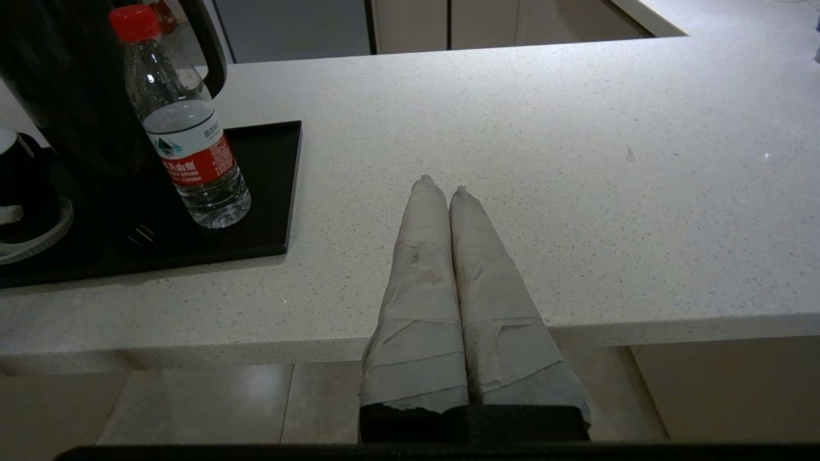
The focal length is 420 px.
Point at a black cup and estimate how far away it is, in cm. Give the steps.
Position in the image: (29, 207)
Opposite edges: (29, 136), (29, 239)
Apparent span = 239 - 136 = 103 px
Physical span ~ 11.1 cm
Depth = focal length * physical span / apparent span = 420 * 11.1 / 103 = 45.3 cm
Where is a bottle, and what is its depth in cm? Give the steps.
Position in the image: (169, 95)
Opposite edges: (146, 131), (211, 96)
Apparent span = sqrt((211 - 146)**2 + (131 - 96)**2) = 74 px
Physical span ~ 6.4 cm
Depth = focal length * physical span / apparent span = 420 * 6.4 / 74 = 36.3 cm
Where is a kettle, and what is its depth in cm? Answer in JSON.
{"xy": [61, 55], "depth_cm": 34.7}
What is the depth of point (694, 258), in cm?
39.2
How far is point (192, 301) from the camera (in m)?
0.381
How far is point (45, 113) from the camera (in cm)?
37.5
